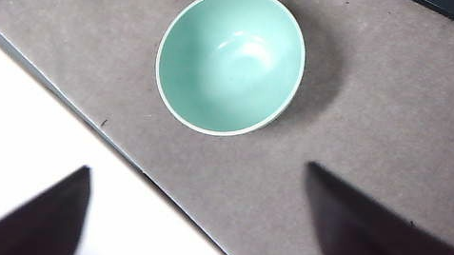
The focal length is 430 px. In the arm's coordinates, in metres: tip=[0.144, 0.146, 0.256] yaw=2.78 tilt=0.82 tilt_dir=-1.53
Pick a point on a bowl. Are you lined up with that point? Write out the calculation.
Bowl: at (230, 61)
Going straight down, the gripper lands at: (313, 218)
Offset right in the picture ≈ -0.060 m
Offset up in the picture ≈ 0.136 m
Picture right, in the arm's axes = (cos(yaw), sin(yaw)) = (cos(2.78), sin(2.78)) = (-0.935, 0.354)
Picture up, in the arm's axes = (-sin(yaw), cos(yaw)) = (-0.354, -0.935)
Move = offset right × picture right + offset up × picture up = -0.060 × (-0.935, 0.354) + 0.136 × (-0.354, -0.935) = (0.008, -0.148) m
Target = tip + move = (0.144, 0.146) + (0.008, -0.148) = (0.152, -0.002) m
Distance to move = √(0.008² + (-0.148)²) = 0.148 m
Lined up (within 0.02 m)? 0.148 ≥ 0.02, so no
